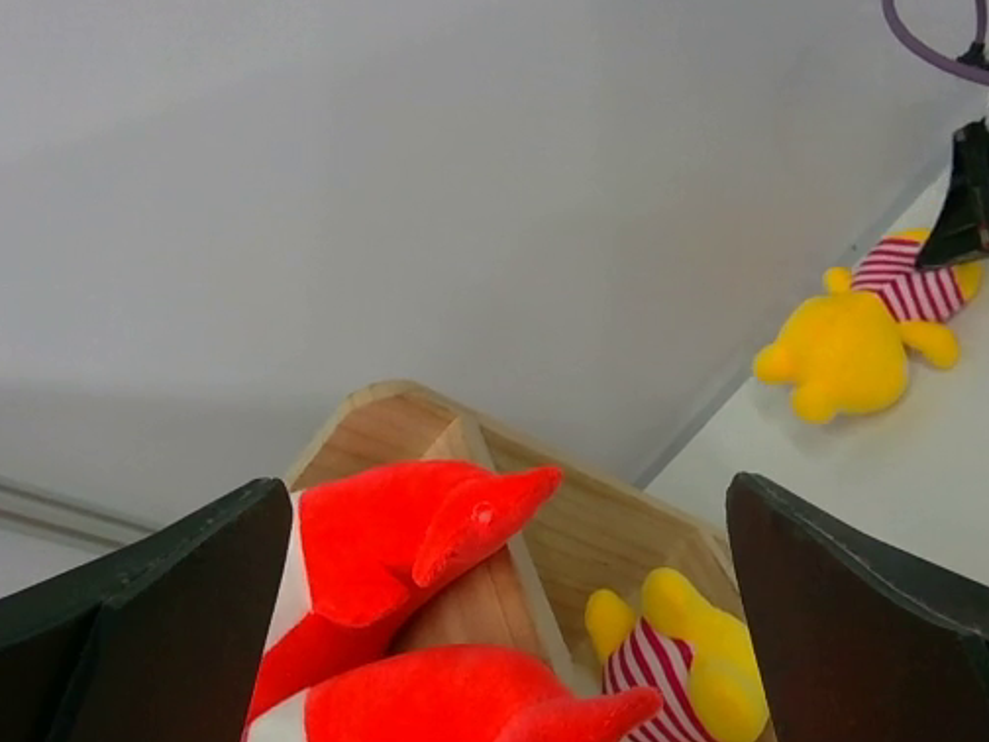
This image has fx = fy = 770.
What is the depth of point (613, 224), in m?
0.70
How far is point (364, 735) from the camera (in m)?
0.26
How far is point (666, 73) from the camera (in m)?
0.63
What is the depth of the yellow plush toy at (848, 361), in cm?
62.9
